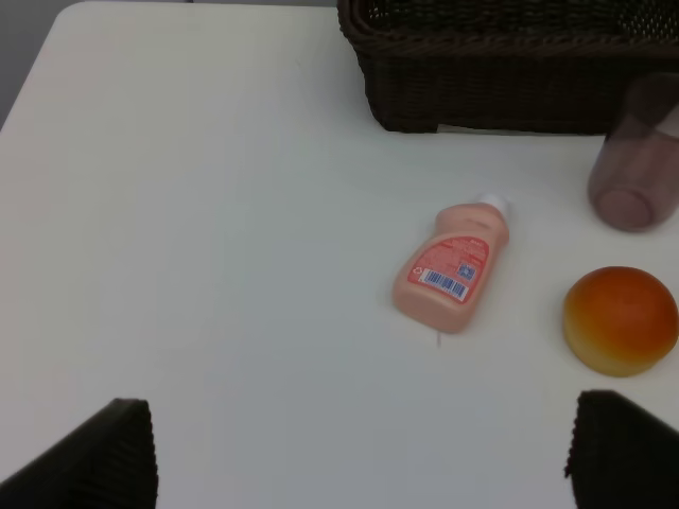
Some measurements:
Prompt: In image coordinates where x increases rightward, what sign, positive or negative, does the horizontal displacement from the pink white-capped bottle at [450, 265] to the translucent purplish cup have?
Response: positive

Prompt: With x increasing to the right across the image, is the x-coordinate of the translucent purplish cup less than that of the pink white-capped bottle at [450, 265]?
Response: no

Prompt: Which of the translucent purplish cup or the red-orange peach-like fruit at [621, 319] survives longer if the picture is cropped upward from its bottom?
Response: the translucent purplish cup

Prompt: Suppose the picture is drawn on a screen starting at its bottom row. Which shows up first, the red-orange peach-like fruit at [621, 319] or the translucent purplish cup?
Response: the red-orange peach-like fruit

